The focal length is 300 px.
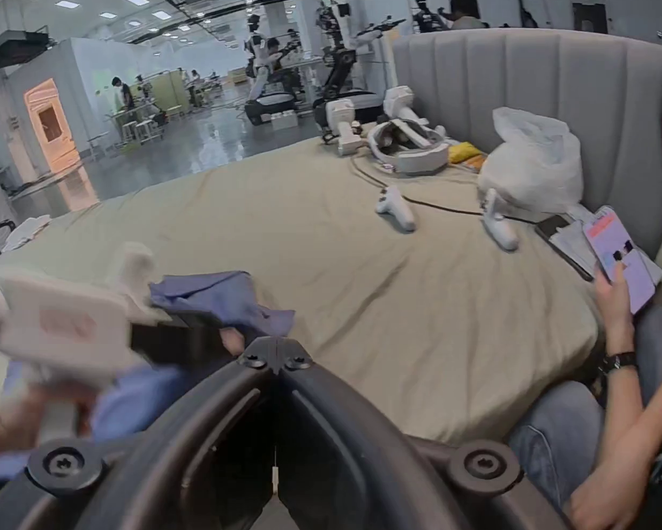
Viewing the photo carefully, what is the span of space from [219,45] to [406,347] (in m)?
7.62

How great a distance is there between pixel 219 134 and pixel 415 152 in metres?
4.04

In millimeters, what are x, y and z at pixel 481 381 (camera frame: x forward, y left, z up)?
(330, -183, -145)

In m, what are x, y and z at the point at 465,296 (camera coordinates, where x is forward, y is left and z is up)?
(0.439, -0.204, -0.052)

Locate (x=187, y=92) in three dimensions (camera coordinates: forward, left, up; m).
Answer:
(5.515, 3.163, 3.812)

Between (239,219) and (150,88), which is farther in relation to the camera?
(150,88)

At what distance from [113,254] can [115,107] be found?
23.696 ft

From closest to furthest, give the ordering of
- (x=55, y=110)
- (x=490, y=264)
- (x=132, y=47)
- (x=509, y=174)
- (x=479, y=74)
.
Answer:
1. (x=490, y=264)
2. (x=509, y=174)
3. (x=479, y=74)
4. (x=55, y=110)
5. (x=132, y=47)

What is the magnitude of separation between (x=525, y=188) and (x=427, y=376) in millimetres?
417

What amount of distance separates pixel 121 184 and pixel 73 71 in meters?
4.26

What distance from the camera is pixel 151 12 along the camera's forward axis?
4465 mm

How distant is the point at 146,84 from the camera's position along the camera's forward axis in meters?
5.03

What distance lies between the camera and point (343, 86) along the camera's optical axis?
2.80 m

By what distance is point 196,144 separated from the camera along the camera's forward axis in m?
3.81

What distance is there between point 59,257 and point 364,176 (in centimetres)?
98.8

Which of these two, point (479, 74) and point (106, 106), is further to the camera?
point (106, 106)

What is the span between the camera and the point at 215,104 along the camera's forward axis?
5.73m

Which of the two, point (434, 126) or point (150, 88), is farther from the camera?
point (150, 88)

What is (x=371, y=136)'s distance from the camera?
893 mm

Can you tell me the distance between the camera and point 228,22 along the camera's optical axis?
5132 mm

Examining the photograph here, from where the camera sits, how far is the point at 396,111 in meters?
0.99

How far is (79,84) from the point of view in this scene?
4.17 meters

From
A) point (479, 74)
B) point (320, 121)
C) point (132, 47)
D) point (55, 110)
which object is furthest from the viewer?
point (132, 47)
